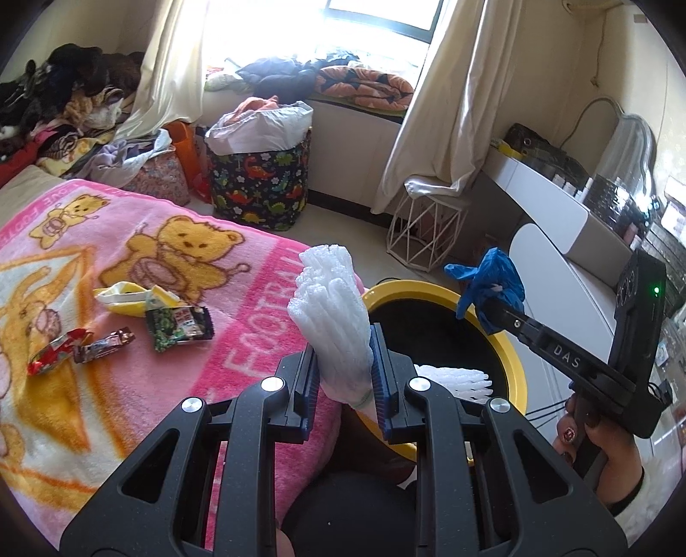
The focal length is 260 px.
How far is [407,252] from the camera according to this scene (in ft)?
4.329

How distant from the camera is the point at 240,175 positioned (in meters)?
1.075

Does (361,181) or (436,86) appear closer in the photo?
(436,86)

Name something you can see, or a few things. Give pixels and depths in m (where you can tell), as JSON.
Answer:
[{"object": "round bin", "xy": [512, 356], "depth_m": 0.320}, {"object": "green wrapper", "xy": [178, 328], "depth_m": 0.245}, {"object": "red wrapper", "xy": [54, 351]}, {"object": "white foam fruit net", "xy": [332, 317]}, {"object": "pink bear blanket", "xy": [129, 386], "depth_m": 0.179}, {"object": "yellow wrapper", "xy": [124, 300], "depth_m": 0.228}]

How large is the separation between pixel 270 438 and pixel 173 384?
8.37 inches

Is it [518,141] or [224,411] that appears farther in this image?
[518,141]

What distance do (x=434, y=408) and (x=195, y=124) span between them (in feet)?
6.068

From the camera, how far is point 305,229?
1401mm

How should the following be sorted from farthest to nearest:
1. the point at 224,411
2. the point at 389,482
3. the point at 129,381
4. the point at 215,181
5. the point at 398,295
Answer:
the point at 215,181, the point at 398,295, the point at 389,482, the point at 129,381, the point at 224,411

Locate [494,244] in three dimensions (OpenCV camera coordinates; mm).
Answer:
(772, -144, 1181)

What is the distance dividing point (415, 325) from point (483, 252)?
0.992 metres

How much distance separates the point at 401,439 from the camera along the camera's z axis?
64 mm

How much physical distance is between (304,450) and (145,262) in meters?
0.321

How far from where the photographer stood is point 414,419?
2.58 inches

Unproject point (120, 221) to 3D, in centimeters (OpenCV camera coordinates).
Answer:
(-40.5, -9.3, 34.8)

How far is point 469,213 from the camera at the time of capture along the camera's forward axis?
1360 mm

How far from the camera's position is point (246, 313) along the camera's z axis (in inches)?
12.12

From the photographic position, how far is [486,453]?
53 millimetres
